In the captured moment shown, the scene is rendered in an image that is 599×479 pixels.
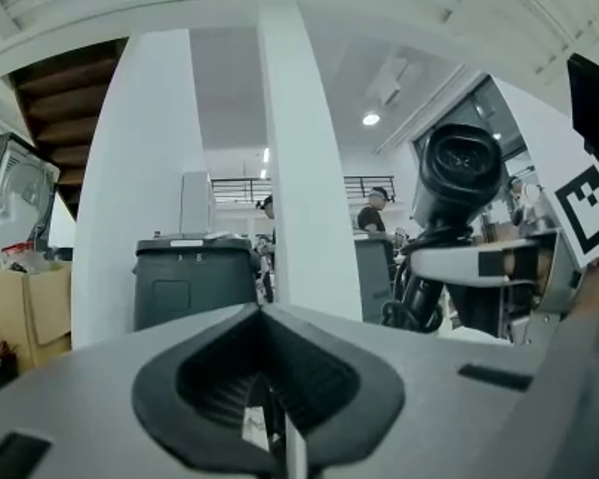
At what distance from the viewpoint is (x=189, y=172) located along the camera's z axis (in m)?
2.114

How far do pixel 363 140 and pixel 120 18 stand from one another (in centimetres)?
711.8

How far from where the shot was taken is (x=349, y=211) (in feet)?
2.314

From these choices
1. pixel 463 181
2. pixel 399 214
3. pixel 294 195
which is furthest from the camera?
pixel 399 214

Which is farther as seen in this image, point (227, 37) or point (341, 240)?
point (227, 37)

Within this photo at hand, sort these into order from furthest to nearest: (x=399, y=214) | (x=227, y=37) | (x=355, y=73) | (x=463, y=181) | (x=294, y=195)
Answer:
1. (x=399, y=214)
2. (x=355, y=73)
3. (x=227, y=37)
4. (x=294, y=195)
5. (x=463, y=181)

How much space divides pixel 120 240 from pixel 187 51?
2.596 m

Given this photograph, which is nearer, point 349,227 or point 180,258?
point 349,227

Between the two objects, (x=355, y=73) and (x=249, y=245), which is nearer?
(x=249, y=245)

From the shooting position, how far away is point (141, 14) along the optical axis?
68.6cm

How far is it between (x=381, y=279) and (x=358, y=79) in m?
5.246

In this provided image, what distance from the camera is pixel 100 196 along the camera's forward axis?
2.383 ft

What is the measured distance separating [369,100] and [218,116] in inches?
157.77

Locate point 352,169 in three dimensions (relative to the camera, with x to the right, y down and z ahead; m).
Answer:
(1.721, -2.172, 6.927)

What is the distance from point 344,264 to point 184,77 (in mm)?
2726

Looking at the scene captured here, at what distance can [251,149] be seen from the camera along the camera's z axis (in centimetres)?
618.5

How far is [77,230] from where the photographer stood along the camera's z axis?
669 millimetres

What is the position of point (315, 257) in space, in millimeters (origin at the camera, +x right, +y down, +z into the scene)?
(45, 52, 658)

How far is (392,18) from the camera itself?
1.058 meters

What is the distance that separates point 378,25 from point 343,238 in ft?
5.119

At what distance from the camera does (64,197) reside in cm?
165.6

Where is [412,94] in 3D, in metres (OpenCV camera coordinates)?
(3.242, -3.760, 5.109)

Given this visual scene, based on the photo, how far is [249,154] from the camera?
631.0cm
